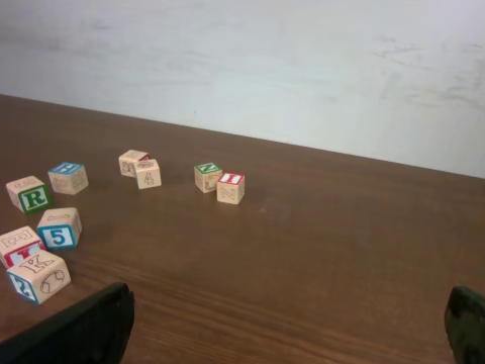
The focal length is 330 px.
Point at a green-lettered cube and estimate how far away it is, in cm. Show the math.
Location: (26, 190)
Endpoints: (24, 178), (35, 212)
Size in the image = sqrt((35 - 24)^2 + (212 - 178)^2) = 36 px
Actual size: about 4.3 cm
Depth = focal length * actual size / size in the image = 330 * 4.3 / 36 = 39.4 cm
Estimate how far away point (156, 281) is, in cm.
31.7
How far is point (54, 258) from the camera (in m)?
0.293
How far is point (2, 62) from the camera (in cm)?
70.4
